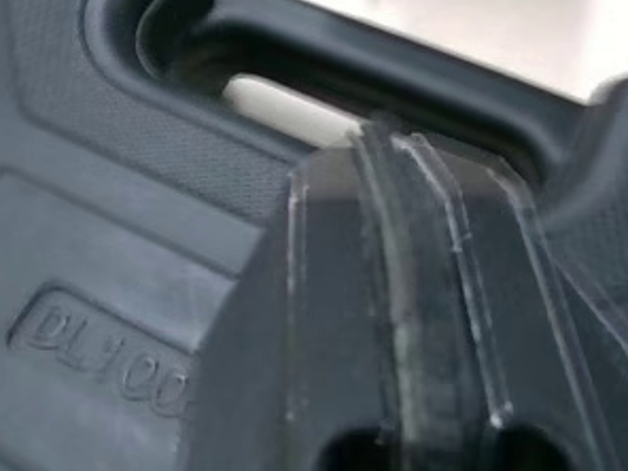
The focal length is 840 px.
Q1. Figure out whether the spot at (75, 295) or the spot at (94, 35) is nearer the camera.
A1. spot at (75, 295)

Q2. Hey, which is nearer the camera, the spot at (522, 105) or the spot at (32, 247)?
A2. spot at (32, 247)

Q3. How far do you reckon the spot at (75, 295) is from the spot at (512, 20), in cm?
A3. 15.5

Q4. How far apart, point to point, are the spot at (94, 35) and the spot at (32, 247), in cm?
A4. 4.2

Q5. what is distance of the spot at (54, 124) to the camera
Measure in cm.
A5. 14.9

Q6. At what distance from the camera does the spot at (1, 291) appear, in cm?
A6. 13.8

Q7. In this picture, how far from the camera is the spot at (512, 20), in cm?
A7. 23.4

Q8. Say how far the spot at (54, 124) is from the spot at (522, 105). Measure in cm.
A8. 8.9

